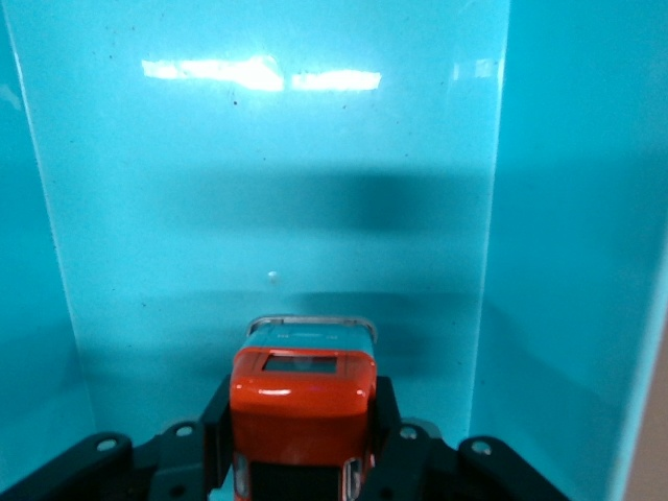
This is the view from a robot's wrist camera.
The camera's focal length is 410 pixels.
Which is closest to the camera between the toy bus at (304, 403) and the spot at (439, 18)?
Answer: The toy bus at (304, 403).
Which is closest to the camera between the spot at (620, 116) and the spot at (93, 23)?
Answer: The spot at (620, 116).
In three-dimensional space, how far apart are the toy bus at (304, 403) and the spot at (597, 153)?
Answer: 118 mm.
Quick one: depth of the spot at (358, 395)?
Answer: 123 mm.
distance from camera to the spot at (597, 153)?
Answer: 123 mm.
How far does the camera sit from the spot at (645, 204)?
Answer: 105 mm.
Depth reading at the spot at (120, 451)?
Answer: 106 mm.
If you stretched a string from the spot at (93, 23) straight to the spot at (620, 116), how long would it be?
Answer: 204 mm.
